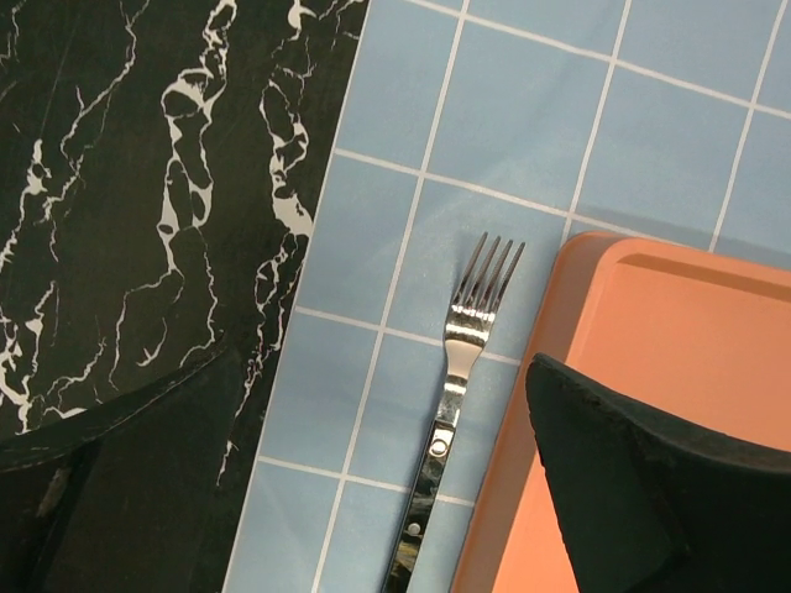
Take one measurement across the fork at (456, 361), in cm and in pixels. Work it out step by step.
Actual size ≈ 18.0 cm
Edges: (390, 558), (499, 238)
Size in the image = √((499 - 390)² + (558 - 238)²) = 338 px
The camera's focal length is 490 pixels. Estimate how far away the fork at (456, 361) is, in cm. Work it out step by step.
Depth = focal length · actual size / size in the image = 490 · 18.0 / 338 = 26.1 cm
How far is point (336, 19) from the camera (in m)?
0.24
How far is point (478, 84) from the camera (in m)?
0.24
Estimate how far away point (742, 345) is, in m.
0.25
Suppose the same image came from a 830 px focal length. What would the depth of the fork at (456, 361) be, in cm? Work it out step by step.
Depth = focal length · actual size / size in the image = 830 · 18.0 / 338 = 44.2 cm
